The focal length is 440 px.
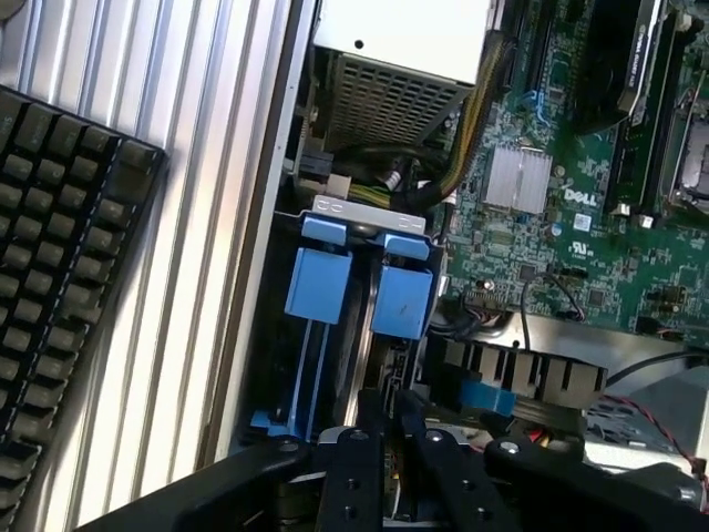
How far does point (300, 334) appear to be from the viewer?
198mm

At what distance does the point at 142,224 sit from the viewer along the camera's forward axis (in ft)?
0.999

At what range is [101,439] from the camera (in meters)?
0.318

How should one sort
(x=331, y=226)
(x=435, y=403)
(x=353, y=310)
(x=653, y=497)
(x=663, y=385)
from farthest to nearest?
(x=663, y=385)
(x=435, y=403)
(x=353, y=310)
(x=331, y=226)
(x=653, y=497)

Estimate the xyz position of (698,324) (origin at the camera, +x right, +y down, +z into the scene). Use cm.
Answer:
(27.2, 4.2, 34.0)

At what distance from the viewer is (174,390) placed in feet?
1.056

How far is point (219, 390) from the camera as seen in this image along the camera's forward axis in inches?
5.98

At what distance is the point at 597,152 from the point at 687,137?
72mm

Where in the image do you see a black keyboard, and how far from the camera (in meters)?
[68, 278], 0.279 meters

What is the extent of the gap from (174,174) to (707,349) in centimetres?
43.5

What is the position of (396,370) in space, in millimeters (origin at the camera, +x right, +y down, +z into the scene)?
(17, 40, 176)

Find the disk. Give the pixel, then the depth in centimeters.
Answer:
(402,303), 17.1 centimeters

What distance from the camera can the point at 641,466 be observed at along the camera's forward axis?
0.816ft

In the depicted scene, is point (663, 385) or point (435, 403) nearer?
point (435, 403)

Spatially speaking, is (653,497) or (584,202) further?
(584,202)

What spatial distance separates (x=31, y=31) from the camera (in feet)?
0.989

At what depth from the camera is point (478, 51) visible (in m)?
0.163

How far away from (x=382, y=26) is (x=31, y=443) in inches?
12.95
